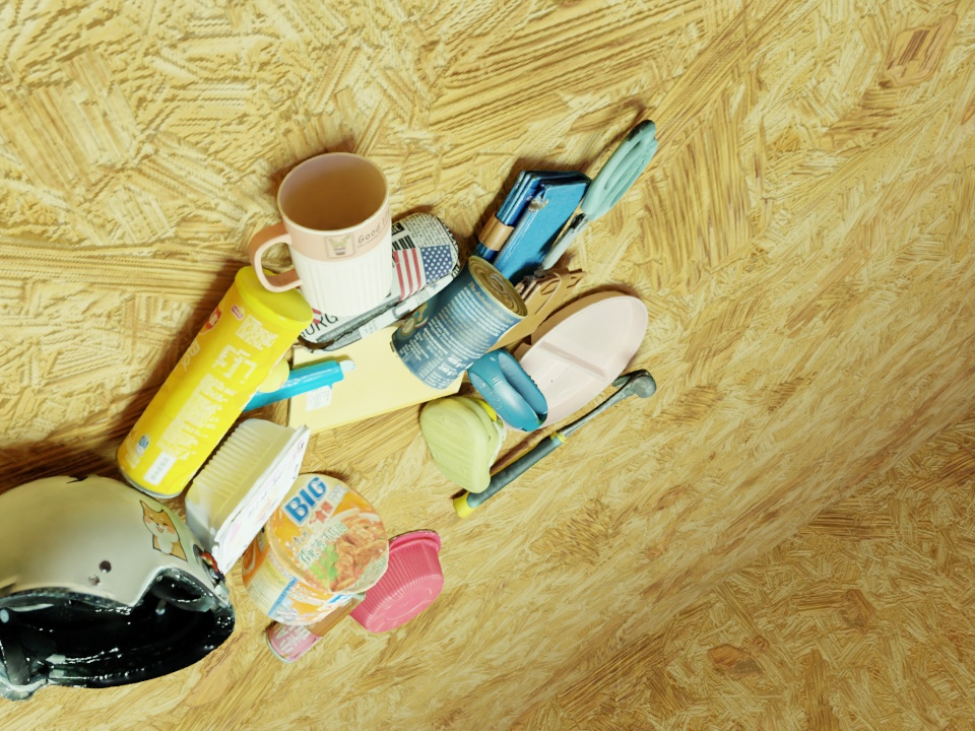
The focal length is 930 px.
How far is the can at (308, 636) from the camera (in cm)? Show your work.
Edge pixels: (266, 630), (364, 598)
Real size across the view ≈ 14.1 cm
Size in pixels = √((364 − 266)² + (630 − 598)²) = 103 px
Depth = focal length × real size ÷ size in pixels = 930 × 14.1 ÷ 103 = 127.3 cm
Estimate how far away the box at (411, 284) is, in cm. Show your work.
Edge pixels: (309, 349), (440, 220)
Real size across the view ≈ 16.1 cm
Size in pixels = √((440 − 309)² + (349 − 220)²) = 184 px
Depth = focal length × real size ÷ size in pixels = 930 × 16.1 ÷ 184 = 81.4 cm
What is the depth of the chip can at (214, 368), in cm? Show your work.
Edge pixels: (291, 290), (151, 495)
Real size across the view ≈ 21.0 cm
Size in pixels = √((291 − 151)² + (495 − 290)²) = 248 px
Depth = focal length × real size ÷ size in pixels = 930 × 21.0 ÷ 248 = 78.8 cm
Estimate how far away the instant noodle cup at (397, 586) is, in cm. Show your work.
Edge pixels: (431, 530), (375, 633)
Real size across the view ≈ 17.1 cm
Size in pixels = √((431 − 375)² + (633 − 530)²) = 117 px
Depth = focal length × real size ÷ size in pixels = 930 × 17.1 ÷ 117 = 135.9 cm
